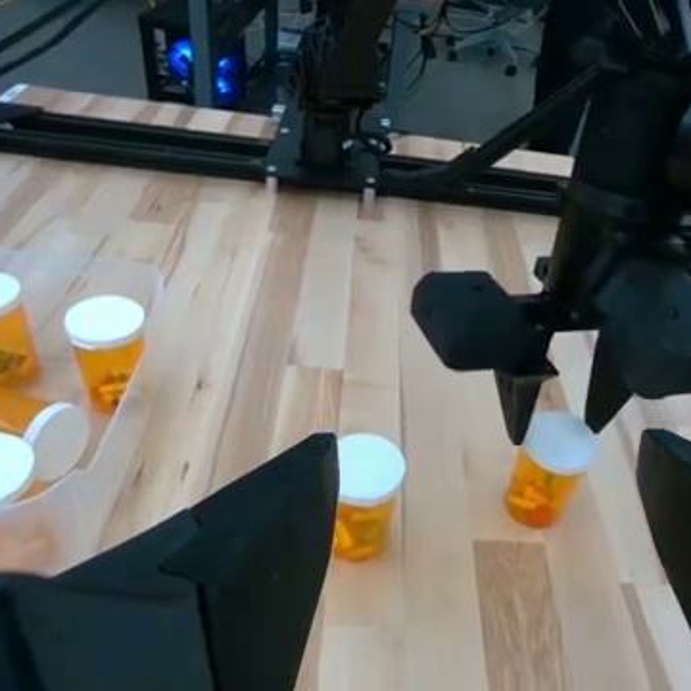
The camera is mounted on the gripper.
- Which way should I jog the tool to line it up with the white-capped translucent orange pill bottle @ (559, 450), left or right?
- Right, that's it.
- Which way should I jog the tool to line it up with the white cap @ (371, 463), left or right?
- Left, that's it.
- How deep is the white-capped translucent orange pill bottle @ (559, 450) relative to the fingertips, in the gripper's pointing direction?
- Roughly 229 millimetres ahead of the tips.
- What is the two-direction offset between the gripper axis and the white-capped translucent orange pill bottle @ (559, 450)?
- It's 60 millimetres right and 125 millimetres down.
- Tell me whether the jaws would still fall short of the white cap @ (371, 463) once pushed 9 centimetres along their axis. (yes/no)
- yes
